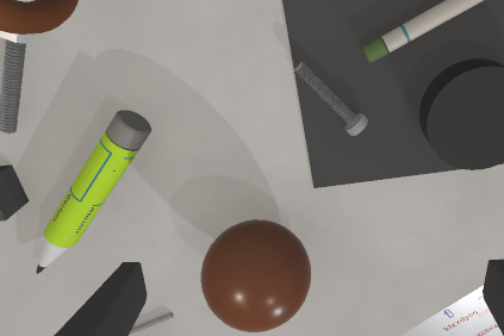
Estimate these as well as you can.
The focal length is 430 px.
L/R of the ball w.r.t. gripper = left
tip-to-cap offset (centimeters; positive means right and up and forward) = +8, +1, +11
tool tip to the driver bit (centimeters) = 21
